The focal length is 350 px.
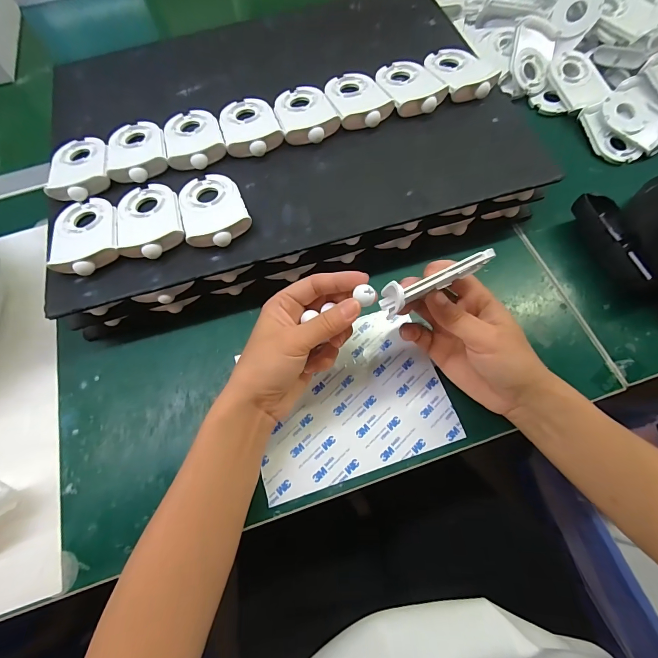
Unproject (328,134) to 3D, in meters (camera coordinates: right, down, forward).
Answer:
(0.000, -0.201, 0.364)

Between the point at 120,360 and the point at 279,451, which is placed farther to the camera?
the point at 120,360

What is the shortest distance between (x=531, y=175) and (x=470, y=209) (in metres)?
0.061

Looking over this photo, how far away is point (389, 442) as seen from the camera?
0.989 feet

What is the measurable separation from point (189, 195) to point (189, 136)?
0.080 meters

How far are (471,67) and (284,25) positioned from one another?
0.240 m

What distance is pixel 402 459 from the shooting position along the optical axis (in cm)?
29.5

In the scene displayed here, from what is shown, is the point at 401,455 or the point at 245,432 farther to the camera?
the point at 401,455

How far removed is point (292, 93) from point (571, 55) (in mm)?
368

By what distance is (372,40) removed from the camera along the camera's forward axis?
1.420 feet

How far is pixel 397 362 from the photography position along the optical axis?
330 millimetres

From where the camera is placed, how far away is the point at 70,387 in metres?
0.339

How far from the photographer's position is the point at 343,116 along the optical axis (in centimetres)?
36.2

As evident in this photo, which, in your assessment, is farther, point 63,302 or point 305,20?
point 305,20

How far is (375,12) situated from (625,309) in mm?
459

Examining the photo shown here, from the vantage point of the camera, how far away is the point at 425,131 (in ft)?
1.209

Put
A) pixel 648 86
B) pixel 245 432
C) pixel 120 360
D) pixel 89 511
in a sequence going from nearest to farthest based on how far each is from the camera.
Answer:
pixel 245 432 → pixel 89 511 → pixel 120 360 → pixel 648 86

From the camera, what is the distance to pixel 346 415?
31.3 cm

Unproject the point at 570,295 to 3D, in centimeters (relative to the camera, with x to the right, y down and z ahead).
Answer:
(24.2, -3.4, 35.3)

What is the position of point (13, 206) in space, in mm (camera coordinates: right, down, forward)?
(-436, -169, 486)

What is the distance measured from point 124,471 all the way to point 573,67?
2.265 feet

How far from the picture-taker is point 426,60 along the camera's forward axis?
1.323 ft

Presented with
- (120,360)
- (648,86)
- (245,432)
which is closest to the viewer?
(245,432)
